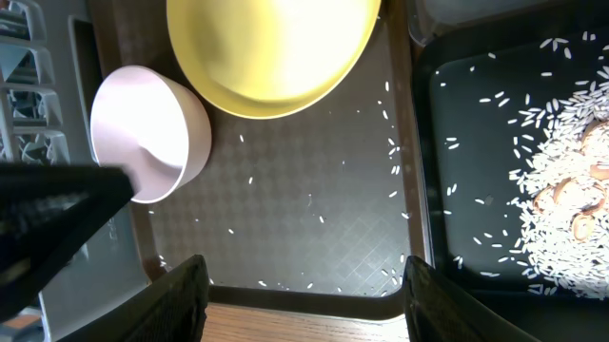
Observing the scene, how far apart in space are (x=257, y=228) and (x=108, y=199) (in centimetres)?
14.3

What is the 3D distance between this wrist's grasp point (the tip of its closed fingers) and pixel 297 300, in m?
0.202

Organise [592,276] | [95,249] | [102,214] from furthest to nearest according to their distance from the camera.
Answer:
[95,249], [592,276], [102,214]

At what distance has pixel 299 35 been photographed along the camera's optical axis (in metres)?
0.244

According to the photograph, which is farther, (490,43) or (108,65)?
(108,65)

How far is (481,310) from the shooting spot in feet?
0.210

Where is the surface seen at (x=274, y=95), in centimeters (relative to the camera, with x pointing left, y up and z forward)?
(2.3, 6.2, 25.9)

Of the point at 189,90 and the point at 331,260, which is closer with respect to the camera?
the point at 331,260

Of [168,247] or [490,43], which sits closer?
[490,43]

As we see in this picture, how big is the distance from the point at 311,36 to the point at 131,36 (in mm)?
197

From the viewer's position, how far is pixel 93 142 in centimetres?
29.7

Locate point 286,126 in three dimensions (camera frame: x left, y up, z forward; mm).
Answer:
(13, 36, 261)

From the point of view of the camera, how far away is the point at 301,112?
0.254 m

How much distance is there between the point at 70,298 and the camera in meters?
0.290

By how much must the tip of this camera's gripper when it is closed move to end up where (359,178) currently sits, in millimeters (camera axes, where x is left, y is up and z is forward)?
(-45, 28, 149)

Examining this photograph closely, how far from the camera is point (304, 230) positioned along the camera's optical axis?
269 mm

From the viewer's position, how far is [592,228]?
0.190 metres

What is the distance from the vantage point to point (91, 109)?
29.6 centimetres

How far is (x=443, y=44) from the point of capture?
20.4 cm

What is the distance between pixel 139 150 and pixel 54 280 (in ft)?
0.459

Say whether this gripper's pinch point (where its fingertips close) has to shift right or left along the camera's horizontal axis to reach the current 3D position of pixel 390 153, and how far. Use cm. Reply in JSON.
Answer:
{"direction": "right", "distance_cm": 6.7}

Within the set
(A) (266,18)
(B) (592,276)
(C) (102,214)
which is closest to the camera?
(C) (102,214)

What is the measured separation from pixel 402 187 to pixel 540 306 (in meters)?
0.119

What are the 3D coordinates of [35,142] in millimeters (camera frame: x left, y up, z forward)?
(238, 24, 274)

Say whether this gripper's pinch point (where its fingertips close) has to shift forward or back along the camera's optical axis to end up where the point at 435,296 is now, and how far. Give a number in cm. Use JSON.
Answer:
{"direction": "back", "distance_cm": 2.1}

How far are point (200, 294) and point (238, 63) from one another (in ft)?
0.716

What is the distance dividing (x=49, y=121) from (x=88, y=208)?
0.189 metres
